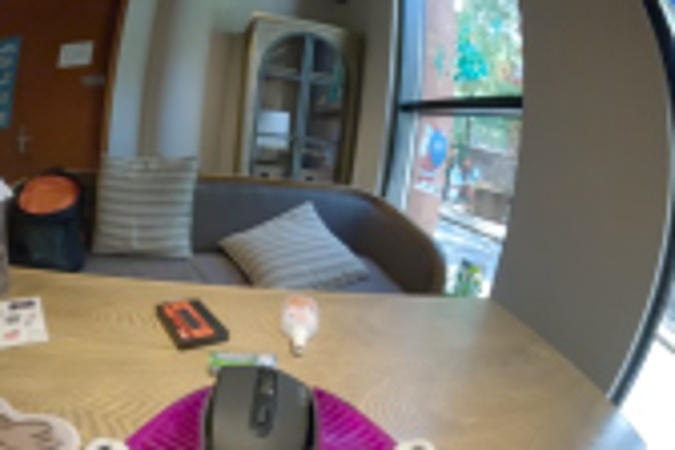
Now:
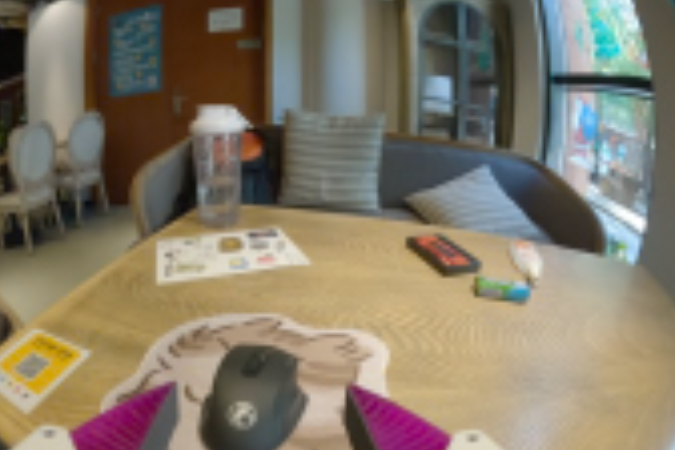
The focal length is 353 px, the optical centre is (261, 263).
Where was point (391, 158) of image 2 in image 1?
[205, 201]
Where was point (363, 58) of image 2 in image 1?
[202, 95]
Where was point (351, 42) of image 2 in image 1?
[191, 78]
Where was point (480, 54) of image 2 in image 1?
[328, 86]
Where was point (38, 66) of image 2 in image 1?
out of view
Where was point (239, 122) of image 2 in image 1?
[1, 193]
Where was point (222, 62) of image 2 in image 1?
[66, 98]
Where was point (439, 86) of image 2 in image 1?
[276, 121]
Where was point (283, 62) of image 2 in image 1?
[123, 99]
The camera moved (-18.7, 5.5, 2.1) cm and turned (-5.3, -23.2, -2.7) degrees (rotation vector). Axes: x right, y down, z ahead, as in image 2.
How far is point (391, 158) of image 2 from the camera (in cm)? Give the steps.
Match in image 1: (205, 201)
Lens distortion: too large to triangulate
Estimated depth ≈ 141.0 cm
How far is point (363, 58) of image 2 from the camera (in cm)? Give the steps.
Match in image 1: (202, 95)
Lens distortion: too large to triangulate
Estimated depth ≈ 226.1 cm
